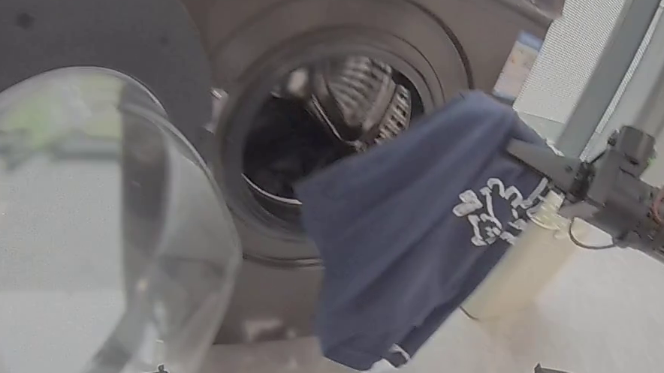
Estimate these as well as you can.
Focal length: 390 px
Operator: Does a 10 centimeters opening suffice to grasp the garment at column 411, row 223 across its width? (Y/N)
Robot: N
